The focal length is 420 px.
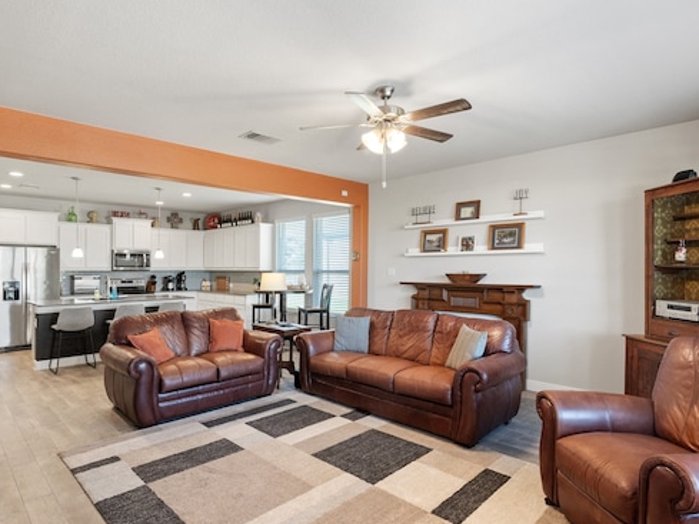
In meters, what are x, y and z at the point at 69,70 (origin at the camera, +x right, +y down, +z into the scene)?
(-1.89, -1.29, 2.74)

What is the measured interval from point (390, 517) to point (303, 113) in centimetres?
305

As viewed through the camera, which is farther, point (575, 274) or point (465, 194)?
point (465, 194)

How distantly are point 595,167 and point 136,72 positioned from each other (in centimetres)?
436

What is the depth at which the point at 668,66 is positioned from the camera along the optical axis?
293 cm

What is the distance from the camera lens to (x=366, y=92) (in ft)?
10.4

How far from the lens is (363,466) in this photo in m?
2.88

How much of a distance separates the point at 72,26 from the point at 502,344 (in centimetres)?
382

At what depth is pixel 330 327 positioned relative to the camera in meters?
7.24

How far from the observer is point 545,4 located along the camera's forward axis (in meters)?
2.21

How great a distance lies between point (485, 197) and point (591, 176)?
3.81 ft

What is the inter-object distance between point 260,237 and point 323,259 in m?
1.40

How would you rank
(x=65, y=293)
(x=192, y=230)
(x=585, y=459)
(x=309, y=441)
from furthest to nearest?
(x=192, y=230)
(x=65, y=293)
(x=309, y=441)
(x=585, y=459)

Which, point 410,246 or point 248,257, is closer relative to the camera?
point 410,246

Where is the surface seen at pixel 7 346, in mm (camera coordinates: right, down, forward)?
(-5546, 1369, 6410)

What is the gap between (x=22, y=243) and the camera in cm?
676

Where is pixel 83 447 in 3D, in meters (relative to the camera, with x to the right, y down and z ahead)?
(-2.04, 1.42, 3.04)

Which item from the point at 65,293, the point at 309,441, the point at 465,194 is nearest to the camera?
the point at 309,441

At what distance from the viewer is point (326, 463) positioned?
2897mm

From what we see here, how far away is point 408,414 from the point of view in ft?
11.7

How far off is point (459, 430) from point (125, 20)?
3448mm

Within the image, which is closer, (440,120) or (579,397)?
(579,397)

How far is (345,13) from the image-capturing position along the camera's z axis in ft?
7.30
